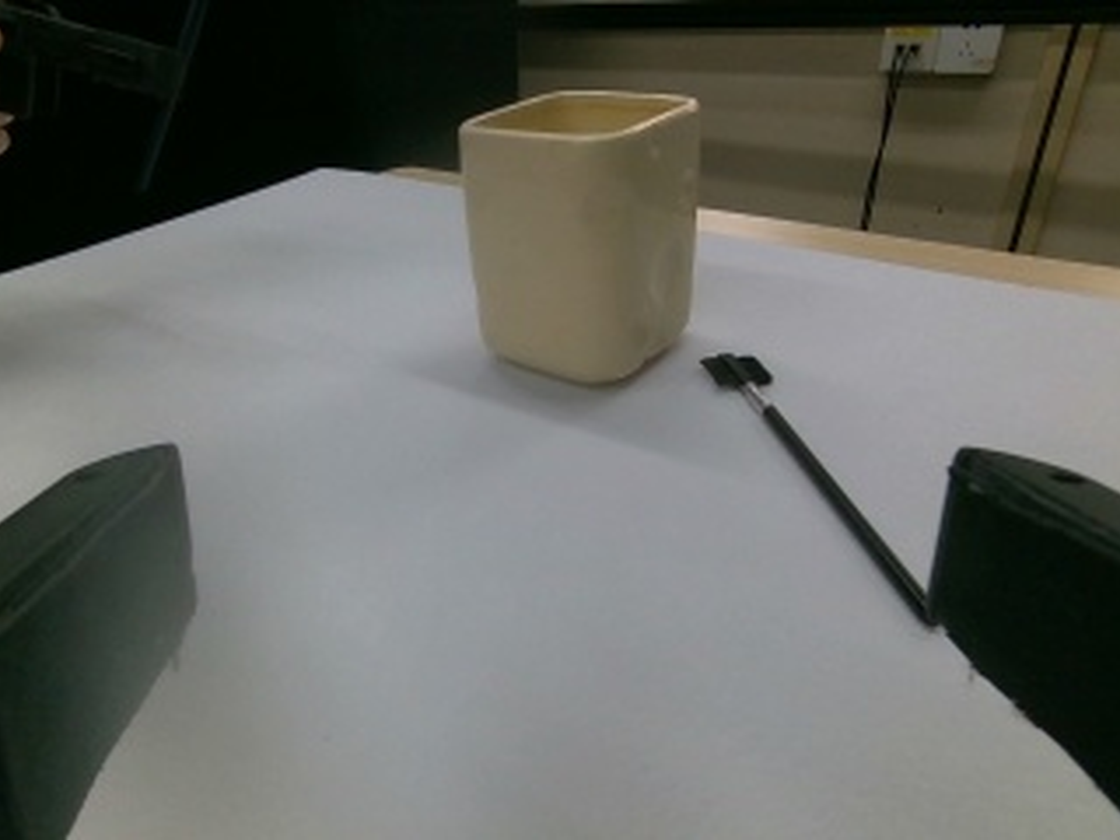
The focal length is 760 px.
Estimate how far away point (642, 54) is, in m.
1.533
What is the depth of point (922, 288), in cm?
39.8
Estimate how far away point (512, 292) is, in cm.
33.7
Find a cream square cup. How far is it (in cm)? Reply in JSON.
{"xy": [579, 162], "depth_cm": 28.4}
